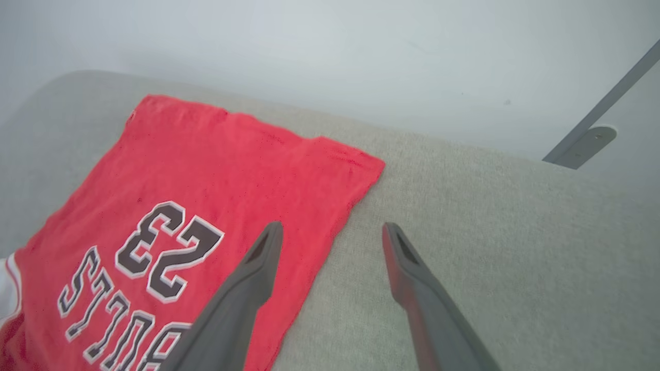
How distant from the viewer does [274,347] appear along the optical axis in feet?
0.674

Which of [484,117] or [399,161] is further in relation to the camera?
[484,117]

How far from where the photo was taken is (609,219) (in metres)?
0.226

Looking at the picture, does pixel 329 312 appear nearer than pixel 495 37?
Yes

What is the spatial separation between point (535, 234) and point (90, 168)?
1.713 feet

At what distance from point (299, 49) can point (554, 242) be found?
380mm

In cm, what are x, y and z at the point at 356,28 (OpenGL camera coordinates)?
(3.4, 19.4, -31.2)

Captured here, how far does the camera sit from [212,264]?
0.242m

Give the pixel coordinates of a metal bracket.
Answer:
(582, 145)

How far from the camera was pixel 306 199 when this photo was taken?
0.859 ft

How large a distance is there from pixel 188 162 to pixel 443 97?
0.350m

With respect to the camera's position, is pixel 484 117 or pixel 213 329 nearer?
pixel 213 329

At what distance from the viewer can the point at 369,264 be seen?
226 mm

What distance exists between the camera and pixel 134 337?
216 mm

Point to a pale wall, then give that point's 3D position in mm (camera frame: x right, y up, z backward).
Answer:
(360, 51), at (42, 179, -338)

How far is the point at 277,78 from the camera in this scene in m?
0.433

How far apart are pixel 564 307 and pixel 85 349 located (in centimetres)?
41.9

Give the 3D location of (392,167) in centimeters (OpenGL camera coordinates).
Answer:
(6.7, 1.8, -27.0)

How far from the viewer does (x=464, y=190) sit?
25.0 centimetres
